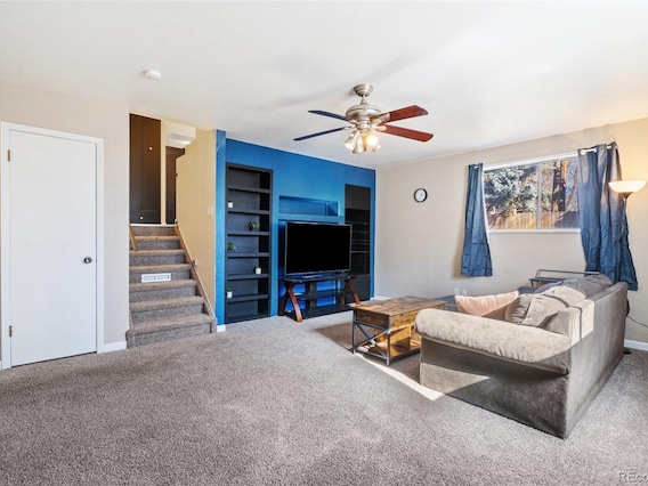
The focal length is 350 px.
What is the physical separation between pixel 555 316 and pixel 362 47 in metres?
2.14

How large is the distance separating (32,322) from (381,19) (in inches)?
150

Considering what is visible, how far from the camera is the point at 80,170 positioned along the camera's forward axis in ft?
11.1

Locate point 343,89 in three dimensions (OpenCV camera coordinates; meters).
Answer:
(0.18, -1.36, 3.07)

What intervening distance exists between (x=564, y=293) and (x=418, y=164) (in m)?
3.94

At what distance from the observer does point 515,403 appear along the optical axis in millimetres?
2195

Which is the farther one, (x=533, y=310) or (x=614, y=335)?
(x=614, y=335)

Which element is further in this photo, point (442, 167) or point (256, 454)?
point (442, 167)

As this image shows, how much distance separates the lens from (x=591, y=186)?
399 cm

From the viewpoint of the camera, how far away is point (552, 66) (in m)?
2.63

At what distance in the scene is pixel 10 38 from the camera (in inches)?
93.9

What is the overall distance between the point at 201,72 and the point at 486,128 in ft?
10.5

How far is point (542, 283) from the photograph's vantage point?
4169mm

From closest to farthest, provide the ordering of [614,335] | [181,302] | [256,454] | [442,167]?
[256,454], [614,335], [181,302], [442,167]

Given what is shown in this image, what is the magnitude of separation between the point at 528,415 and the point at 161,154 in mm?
7051

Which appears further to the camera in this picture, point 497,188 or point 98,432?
point 497,188

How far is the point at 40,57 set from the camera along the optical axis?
2622 millimetres

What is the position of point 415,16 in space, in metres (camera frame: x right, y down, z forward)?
(0.54, -1.33, 2.04)

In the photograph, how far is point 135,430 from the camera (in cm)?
209

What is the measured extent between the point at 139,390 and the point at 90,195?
6.54ft

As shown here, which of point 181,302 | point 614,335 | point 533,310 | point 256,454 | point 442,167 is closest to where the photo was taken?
point 256,454

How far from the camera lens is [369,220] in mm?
6557

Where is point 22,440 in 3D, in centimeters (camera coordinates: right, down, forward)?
(-171, 112, 198)
